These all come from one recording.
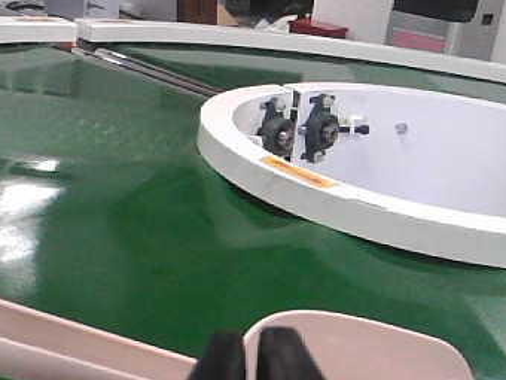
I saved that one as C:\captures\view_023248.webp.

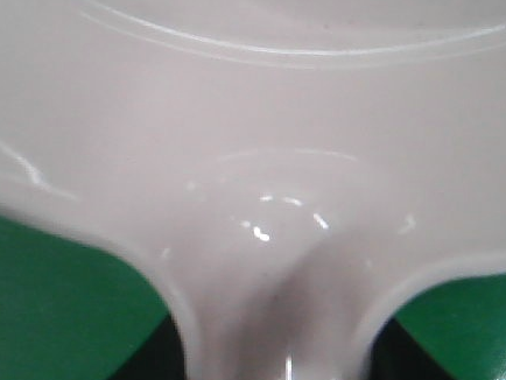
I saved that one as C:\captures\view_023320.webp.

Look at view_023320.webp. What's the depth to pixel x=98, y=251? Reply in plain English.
Its depth is about 153 mm.
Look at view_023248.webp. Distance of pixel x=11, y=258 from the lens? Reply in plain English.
529 mm.
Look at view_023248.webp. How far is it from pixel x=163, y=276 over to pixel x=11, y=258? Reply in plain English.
approx 108 mm
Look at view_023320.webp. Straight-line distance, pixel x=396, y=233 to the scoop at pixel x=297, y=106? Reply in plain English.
About 32 mm, straight-line.
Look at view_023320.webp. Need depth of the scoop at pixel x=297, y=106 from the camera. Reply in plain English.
It's 116 mm away.
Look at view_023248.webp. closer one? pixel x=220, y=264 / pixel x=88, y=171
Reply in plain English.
Pixel x=220, y=264, by the look of it.
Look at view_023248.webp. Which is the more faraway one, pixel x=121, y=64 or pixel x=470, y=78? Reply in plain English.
I'd go with pixel x=470, y=78.
